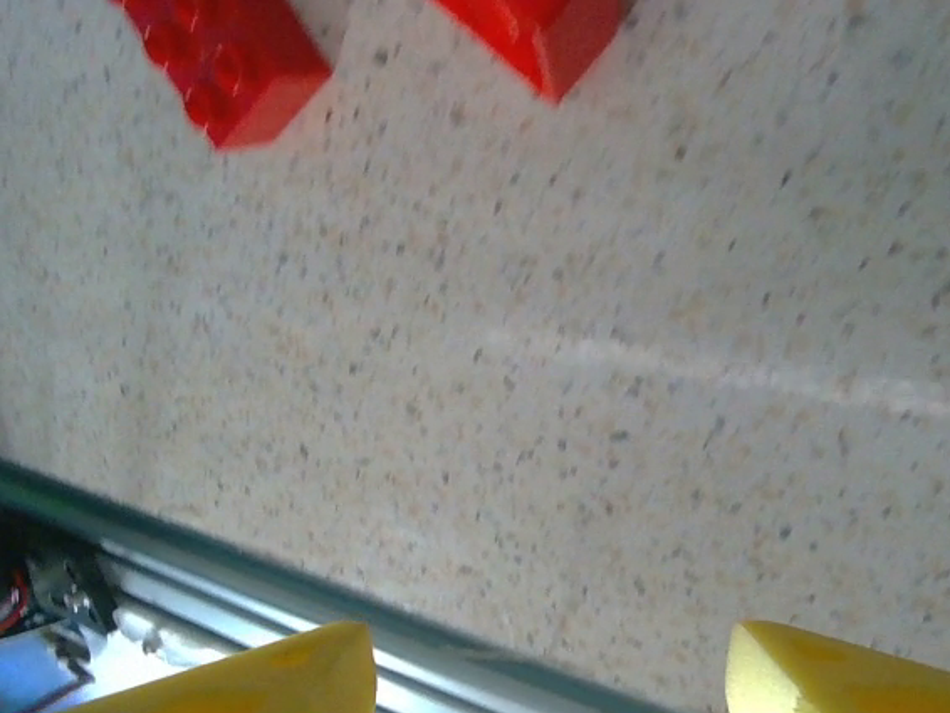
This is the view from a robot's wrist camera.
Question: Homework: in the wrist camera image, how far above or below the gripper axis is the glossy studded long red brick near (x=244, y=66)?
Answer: 77 mm up

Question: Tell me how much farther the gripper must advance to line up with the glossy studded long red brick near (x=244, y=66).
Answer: 100 mm

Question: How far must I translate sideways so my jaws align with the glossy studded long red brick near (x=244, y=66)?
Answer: 70 mm to the left

